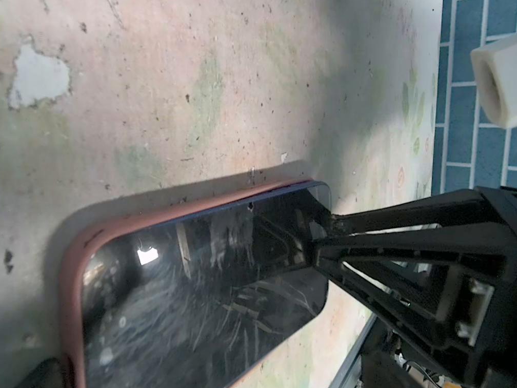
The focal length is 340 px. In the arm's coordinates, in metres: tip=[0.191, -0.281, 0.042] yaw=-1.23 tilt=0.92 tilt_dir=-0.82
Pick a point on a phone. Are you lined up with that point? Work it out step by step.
Phone: pixel (193, 284)
Where the gripper would land if it went straight down: (146, 333)
Error right in the picture ≈ 0.021 m
Error up in the picture ≈ 0.008 m
Picture right, in the arm's axes = (cos(yaw), sin(yaw)) = (cos(-1.23), sin(-1.23)) = (0.334, -0.942)
Picture up, in the arm's axes = (-sin(yaw), cos(yaw)) = (0.942, 0.334)
Move = error right × picture right + error up × picture up = 0.021 × (0.334, -0.942) + 0.008 × (0.942, 0.334) = (0.015, -0.017) m
Target = tip + move = (0.191, -0.281) + (0.015, -0.017) = (0.206, -0.298) m
Distance to move = √(0.015² + (-0.017)²) = 0.023 m
Lined up (within 0.02 m)? 0.023 ≥ 0.02, so no
